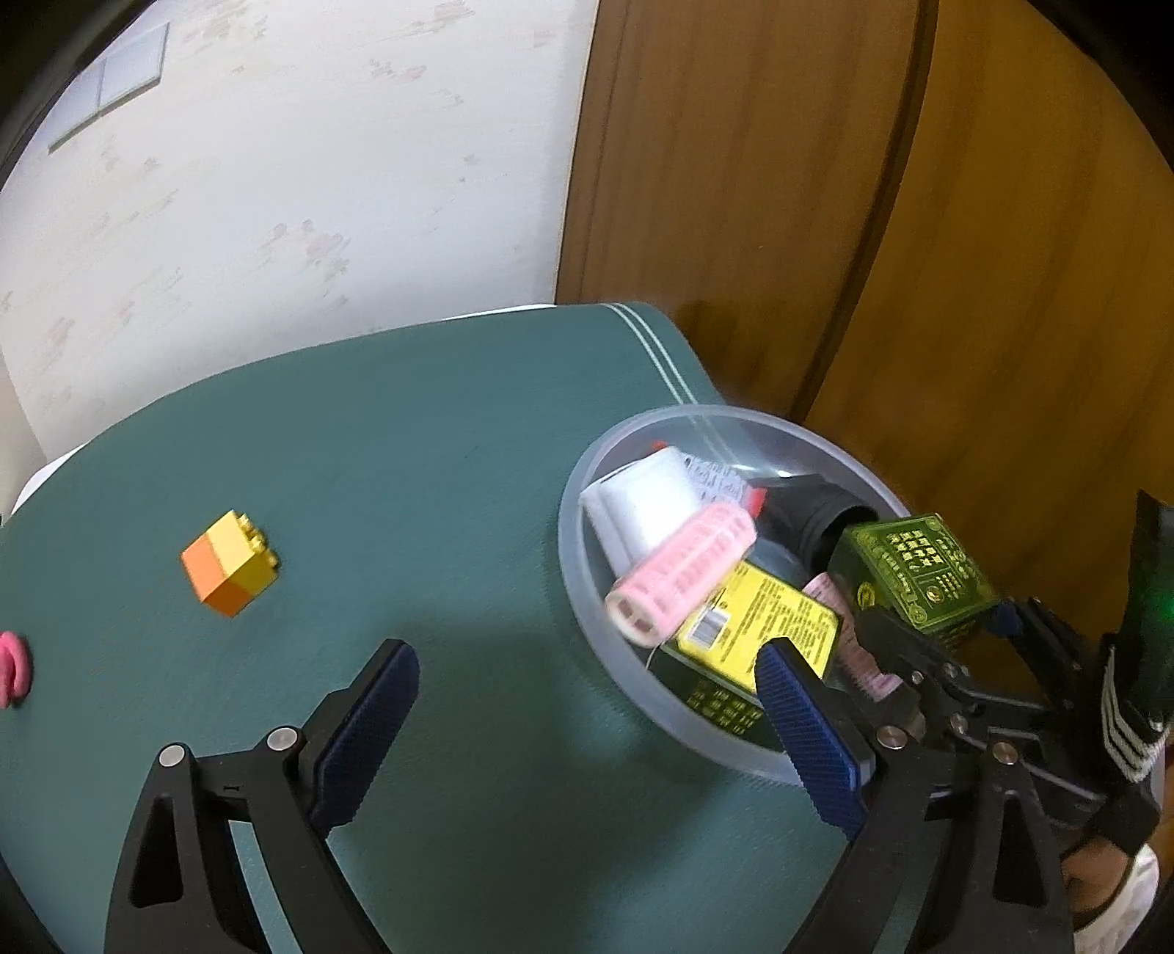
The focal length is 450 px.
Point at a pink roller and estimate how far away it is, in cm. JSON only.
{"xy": [650, 604], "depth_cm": 14.2}
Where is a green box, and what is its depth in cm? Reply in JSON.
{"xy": [910, 568], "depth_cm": 16.1}
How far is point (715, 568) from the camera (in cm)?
15.9
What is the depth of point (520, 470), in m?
0.249
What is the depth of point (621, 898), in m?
0.129
